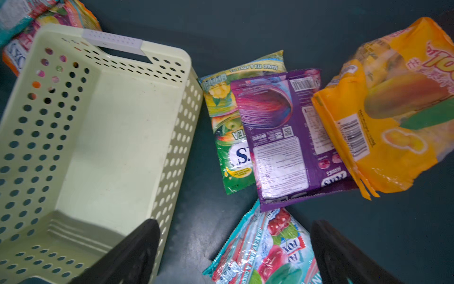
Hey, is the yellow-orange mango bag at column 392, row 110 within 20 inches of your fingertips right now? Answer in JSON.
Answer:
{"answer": true}
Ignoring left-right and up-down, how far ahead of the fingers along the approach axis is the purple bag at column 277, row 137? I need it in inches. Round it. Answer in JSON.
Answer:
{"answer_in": 5}
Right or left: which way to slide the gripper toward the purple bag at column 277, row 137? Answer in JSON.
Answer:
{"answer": "right"}
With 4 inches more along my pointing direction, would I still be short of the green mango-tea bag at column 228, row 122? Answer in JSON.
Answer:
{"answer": true}
